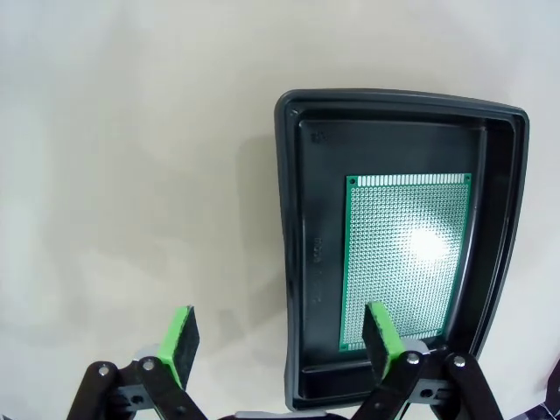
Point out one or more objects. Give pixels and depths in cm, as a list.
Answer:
- green circuit board (408, 259): 18.1 cm

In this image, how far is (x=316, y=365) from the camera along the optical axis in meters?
0.202

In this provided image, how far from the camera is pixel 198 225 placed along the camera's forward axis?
170mm

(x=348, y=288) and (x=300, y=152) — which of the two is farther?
(x=348, y=288)

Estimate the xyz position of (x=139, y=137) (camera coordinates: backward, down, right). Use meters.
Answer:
(-0.153, -0.040, -0.075)

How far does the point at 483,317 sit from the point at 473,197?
0.079 meters

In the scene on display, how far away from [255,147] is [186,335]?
0.316 ft

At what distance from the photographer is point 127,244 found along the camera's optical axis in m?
0.172

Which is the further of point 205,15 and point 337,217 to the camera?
point 337,217

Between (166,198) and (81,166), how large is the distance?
0.056 metres

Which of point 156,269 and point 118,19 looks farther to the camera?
point 156,269

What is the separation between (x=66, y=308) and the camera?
0.609 feet

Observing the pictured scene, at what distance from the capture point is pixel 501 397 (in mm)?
248

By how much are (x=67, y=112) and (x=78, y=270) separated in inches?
3.99

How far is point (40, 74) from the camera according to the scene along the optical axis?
0.135 metres

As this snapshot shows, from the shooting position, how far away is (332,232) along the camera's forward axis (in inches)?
6.78

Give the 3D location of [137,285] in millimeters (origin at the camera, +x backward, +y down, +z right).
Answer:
(-181, 45, -89)

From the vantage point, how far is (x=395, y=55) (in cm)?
14.4
